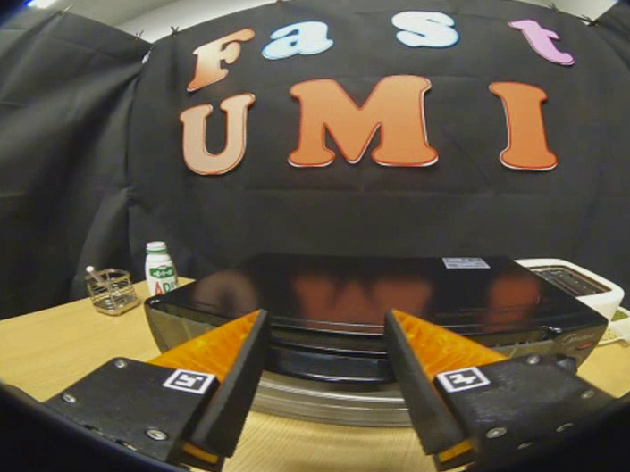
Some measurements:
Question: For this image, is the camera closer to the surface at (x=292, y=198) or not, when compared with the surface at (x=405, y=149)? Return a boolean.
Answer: false

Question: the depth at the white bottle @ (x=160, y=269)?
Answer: approximately 56.8 centimetres

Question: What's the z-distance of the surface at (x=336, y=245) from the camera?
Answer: approximately 82.7 centimetres

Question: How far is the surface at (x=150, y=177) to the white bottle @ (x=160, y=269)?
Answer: approximately 70.0 centimetres

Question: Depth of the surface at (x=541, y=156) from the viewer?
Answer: approximately 58.3 centimetres

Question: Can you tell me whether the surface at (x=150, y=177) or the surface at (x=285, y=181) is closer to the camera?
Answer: the surface at (x=285, y=181)

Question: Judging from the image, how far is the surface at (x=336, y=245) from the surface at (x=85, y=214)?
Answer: approximately 105.0 centimetres

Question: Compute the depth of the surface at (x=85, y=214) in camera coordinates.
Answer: approximately 95.3 centimetres

